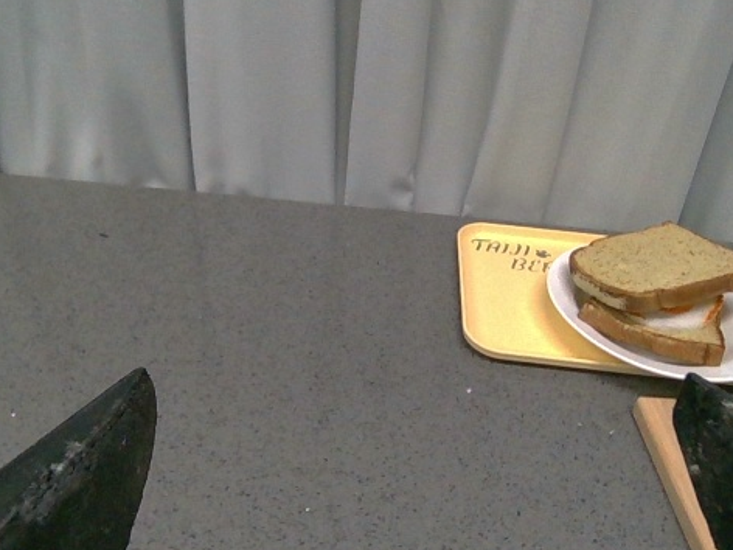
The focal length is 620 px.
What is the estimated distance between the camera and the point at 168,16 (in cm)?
66.2

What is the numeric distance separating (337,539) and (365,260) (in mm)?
334

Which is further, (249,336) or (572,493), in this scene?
(249,336)

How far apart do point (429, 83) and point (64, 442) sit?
643mm

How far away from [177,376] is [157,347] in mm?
44

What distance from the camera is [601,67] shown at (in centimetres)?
64.0

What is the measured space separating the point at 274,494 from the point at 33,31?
1.927ft

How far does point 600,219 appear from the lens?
2.424ft

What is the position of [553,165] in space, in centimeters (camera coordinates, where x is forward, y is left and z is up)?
(69.7, -20.9, 12.2)

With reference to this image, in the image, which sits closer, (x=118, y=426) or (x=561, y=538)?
(x=118, y=426)

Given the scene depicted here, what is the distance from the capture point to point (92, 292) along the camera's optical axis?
576 millimetres

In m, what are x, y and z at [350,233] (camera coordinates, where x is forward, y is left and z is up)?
(0.705, 0.019, 0.047)

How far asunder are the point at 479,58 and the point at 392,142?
129 millimetres

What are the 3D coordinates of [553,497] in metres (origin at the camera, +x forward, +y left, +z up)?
(0.415, -0.125, -0.149)

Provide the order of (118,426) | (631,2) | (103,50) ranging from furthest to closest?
(103,50) → (631,2) → (118,426)

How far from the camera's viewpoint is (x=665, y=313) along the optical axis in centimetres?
53.2

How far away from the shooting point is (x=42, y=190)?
74.1 cm

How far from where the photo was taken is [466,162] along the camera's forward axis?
711 millimetres

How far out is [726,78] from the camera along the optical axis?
25.07 inches

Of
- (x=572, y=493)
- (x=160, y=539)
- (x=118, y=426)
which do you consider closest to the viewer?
(x=118, y=426)

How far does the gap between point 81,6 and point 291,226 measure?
0.316m

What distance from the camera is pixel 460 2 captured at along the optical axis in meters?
0.616

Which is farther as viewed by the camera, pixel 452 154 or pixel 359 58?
pixel 452 154
